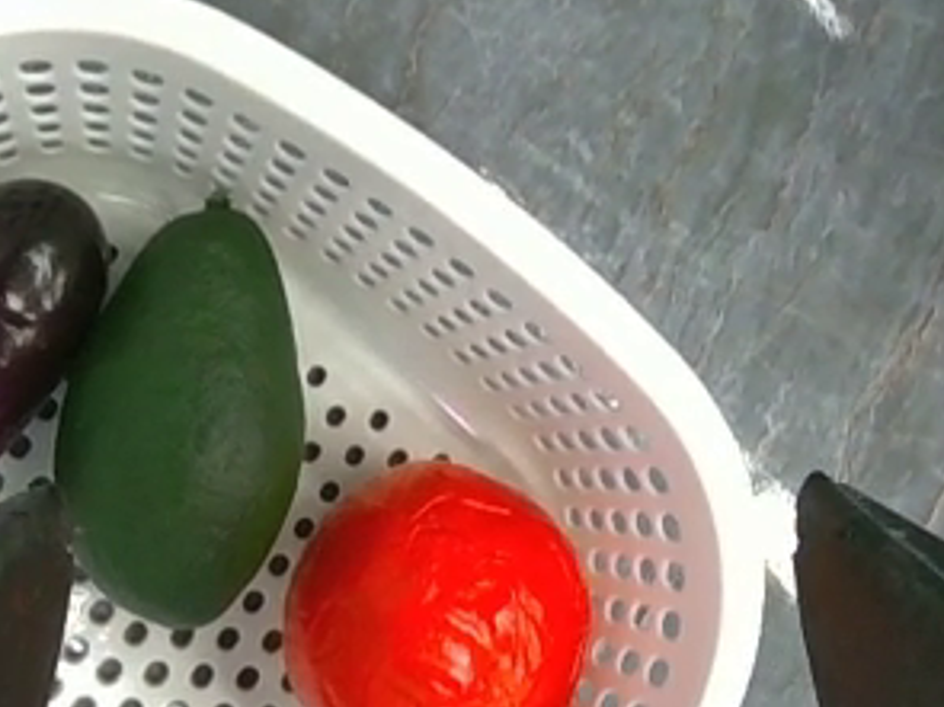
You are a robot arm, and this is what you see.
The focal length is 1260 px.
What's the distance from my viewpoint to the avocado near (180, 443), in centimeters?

That's 28 centimeters.

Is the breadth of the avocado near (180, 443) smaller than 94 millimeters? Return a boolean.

True

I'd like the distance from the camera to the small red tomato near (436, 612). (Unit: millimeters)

Roughly 284 millimeters from the viewpoint.

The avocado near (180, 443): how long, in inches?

It's 4 inches long.

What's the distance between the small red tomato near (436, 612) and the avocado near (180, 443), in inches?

Estimated: 3 inches.

